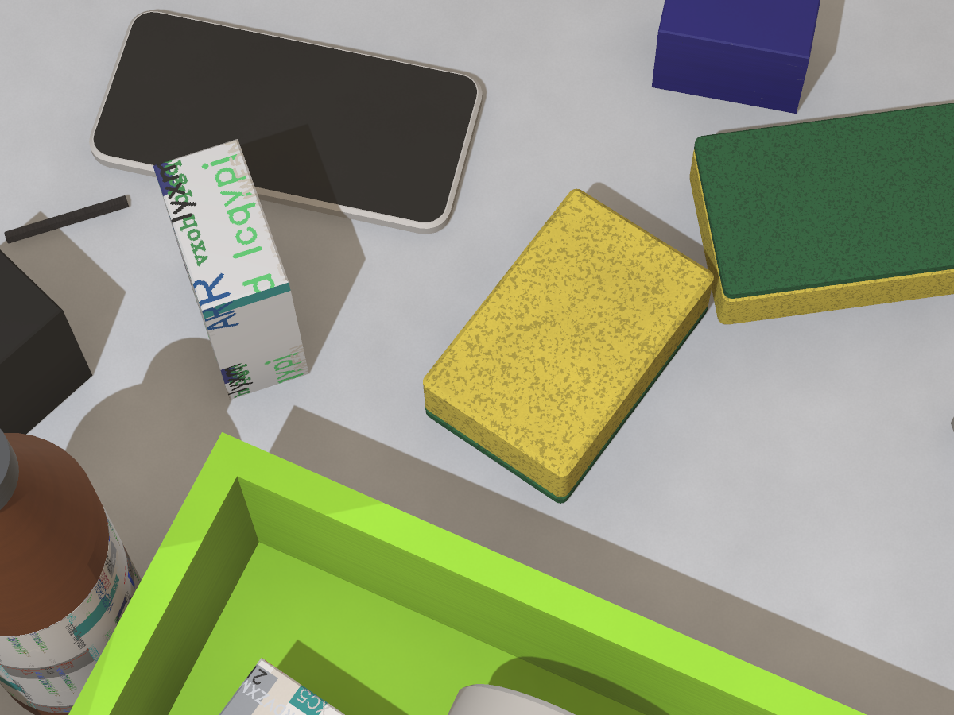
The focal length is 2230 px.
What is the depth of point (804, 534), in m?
0.828
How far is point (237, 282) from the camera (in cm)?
77.8
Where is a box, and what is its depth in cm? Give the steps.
Location: (233, 268)
Edge pixels: (191, 283), (278, 253)
Size in the image = sqrt((278 - 191)^2 + (283 - 253)^2) = 92 px
Physical size ≈ 3.2 cm
Distance from the camera = focal length * physical size / size in the image = 2230 * 3.2 / 92 = 77.6 cm
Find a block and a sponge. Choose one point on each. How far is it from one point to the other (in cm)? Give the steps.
Block: pixel (736, 50), depth ≈ 86.3 cm
Sponge: pixel (568, 345), depth ≈ 82.4 cm
Gap across the image ≈ 13.2 cm
Depth gap = 86.3 - 82.4 = 3.9 cm
Total distance = sqrt(gap across the image^2 + depth gap^2) = sqrt(13.2^2 + 3.9^2) = 13.8 cm
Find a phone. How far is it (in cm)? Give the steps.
Location: (292, 118)
Edge pixels: (109, 82), (466, 158)
Size in the image = sqrt((466 - 109)^2 + (158 - 82)^2) = 365 px
Physical size ≈ 14.8 cm
Distance from the camera = focal length * physical size / size in the image = 2230 * 14.8 / 365 = 90.4 cm
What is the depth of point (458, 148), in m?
0.884
